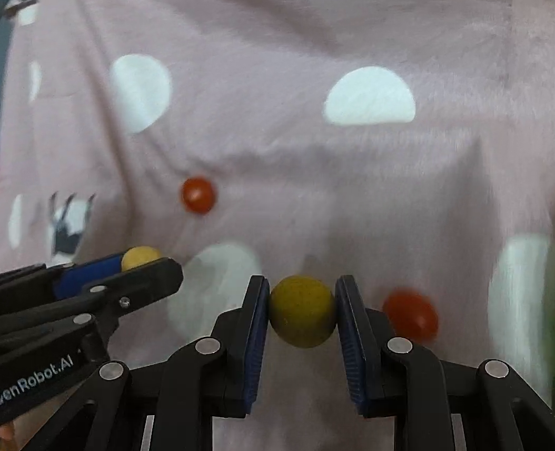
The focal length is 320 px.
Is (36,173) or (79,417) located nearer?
(79,417)

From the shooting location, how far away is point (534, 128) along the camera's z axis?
0.586 feet

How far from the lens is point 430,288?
0.492 ft

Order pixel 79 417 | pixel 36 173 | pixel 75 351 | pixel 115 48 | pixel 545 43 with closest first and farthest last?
pixel 79 417 → pixel 75 351 → pixel 545 43 → pixel 115 48 → pixel 36 173

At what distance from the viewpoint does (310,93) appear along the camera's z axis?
0.771 feet

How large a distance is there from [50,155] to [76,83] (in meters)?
0.076

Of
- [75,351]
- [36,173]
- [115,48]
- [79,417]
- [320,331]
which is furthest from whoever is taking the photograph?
[36,173]

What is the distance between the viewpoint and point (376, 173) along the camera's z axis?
0.635 ft

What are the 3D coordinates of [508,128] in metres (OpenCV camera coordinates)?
(0.166, -0.068, 0.183)

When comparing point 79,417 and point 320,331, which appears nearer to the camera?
point 79,417

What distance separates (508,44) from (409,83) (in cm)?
9.1

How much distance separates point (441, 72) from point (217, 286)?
227 mm

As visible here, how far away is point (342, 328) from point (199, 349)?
0.047 m

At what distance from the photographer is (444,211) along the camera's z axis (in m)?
0.161

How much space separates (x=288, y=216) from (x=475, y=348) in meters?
0.145

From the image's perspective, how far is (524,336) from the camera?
9.6 cm

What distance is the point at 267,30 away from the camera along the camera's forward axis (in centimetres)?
22.5

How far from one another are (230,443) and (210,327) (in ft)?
0.242

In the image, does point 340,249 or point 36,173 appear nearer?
point 340,249

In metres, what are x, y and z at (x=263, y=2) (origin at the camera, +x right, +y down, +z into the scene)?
(-0.014, -0.168, 0.205)

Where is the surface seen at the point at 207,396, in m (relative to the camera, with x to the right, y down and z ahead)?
(-0.017, 0.041, 0.070)

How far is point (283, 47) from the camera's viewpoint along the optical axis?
23.2 centimetres

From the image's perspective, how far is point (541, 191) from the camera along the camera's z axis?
0.134 meters
